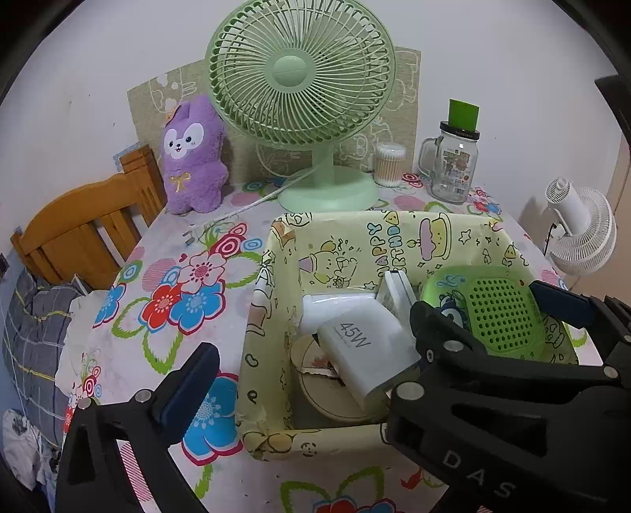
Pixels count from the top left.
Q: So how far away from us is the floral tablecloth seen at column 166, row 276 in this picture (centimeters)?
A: about 28.8 centimeters
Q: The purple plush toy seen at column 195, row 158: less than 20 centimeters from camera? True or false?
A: false
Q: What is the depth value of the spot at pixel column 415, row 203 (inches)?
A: about 14.9 inches
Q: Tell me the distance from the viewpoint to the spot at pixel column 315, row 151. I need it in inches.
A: about 13.4 inches
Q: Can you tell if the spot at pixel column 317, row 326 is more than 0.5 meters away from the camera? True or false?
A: false
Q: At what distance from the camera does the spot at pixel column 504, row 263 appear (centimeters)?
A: about 15.6 centimeters
